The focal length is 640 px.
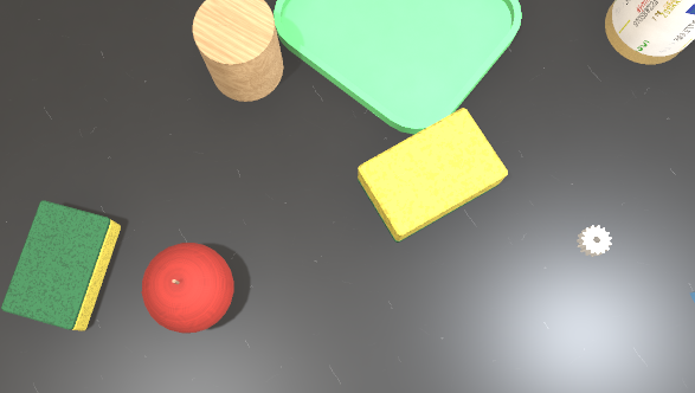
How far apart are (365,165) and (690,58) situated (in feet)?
0.967

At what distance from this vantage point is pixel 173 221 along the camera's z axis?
521 mm

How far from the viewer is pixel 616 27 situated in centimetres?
54.4

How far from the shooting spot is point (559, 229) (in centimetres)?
52.0

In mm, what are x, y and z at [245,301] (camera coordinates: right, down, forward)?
(-81, 84, 505)

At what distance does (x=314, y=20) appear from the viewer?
562 millimetres

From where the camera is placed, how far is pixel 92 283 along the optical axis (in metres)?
0.489

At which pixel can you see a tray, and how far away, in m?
[398,24], 0.561 m

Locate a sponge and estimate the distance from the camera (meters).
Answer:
[62,266], 0.481 meters

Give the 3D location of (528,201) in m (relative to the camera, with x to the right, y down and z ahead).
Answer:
(0.146, 0.005, 0.526)

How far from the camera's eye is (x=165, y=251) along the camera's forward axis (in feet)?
1.523

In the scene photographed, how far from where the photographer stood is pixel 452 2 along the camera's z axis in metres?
0.566

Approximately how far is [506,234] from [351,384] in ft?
0.560

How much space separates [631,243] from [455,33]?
22.5cm

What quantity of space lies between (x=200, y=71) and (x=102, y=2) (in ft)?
0.373

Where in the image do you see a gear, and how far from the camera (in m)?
(598, 242), 0.509 m

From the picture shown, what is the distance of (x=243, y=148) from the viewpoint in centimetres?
53.6
